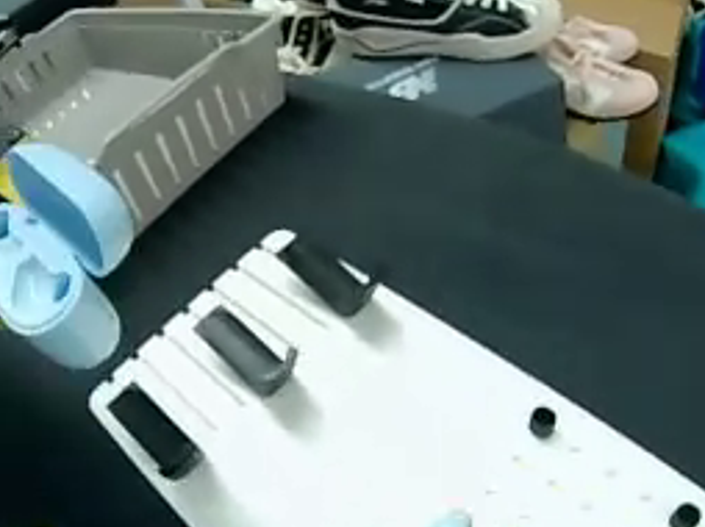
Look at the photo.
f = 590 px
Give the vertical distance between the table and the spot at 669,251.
0.0 cm
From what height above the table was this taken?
25.4 cm
